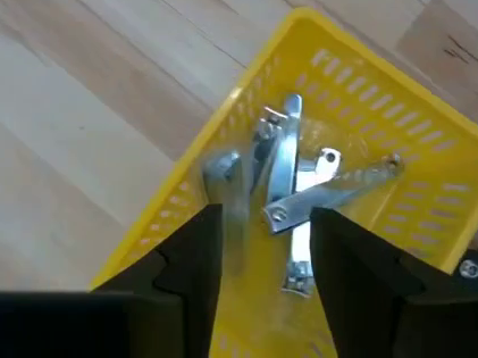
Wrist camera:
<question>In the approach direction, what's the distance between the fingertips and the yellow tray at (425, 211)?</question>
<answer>6.0 centimeters forward.</answer>
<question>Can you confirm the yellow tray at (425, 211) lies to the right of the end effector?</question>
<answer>Yes.</answer>
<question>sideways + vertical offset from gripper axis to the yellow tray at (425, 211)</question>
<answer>8.2 centimeters right; 3.2 centimeters down.</answer>
